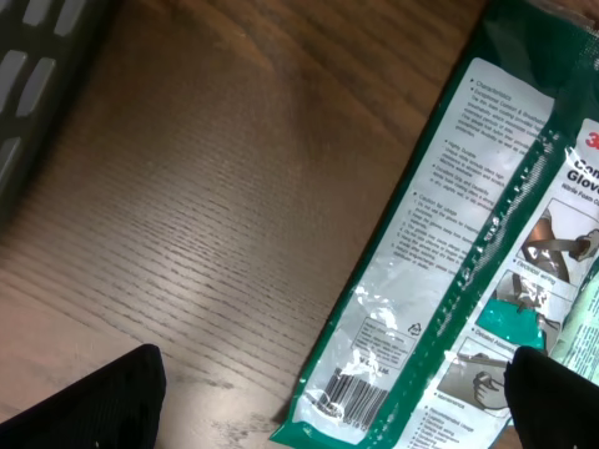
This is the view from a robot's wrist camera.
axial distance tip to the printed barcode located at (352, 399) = 0.11 m
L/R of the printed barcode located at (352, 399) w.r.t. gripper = right
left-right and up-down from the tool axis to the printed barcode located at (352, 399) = right: 0.01 m, down: 0.14 m
